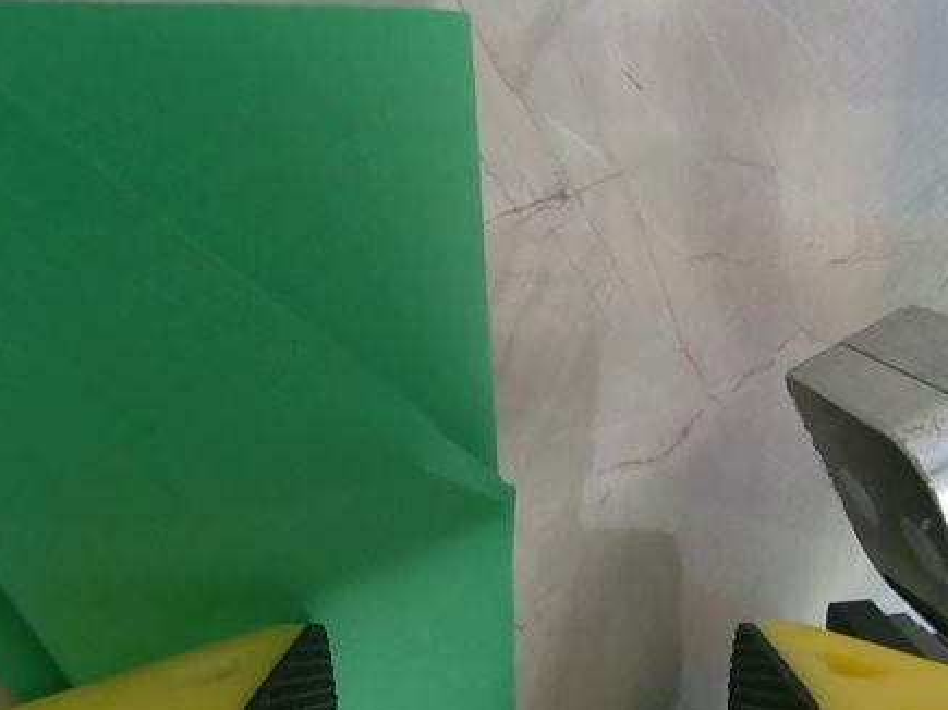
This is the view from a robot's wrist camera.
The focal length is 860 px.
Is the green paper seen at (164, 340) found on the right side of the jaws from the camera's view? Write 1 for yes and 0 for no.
0
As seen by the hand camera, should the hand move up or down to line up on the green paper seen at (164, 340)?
up
